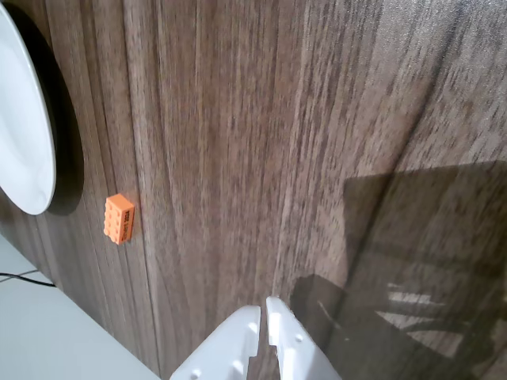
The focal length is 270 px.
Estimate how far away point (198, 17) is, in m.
0.126
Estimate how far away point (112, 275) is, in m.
0.267
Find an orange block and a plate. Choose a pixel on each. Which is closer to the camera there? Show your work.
Orange block: at (119, 214), depth: about 19.9 cm
Plate: at (27, 148), depth: about 26.8 cm
Comparison: 19.9 < 26.8
Closer: orange block
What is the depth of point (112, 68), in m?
0.172
